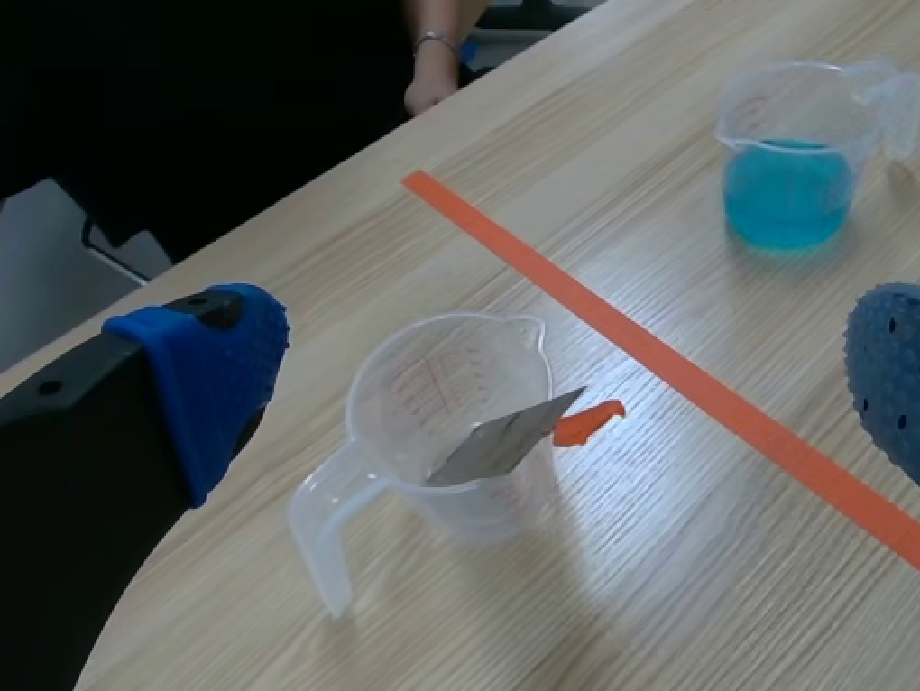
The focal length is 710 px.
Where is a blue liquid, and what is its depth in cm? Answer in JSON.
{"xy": [787, 199], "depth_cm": 40.6}
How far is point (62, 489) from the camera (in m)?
0.071
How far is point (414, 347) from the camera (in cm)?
34.4
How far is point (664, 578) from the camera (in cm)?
32.8
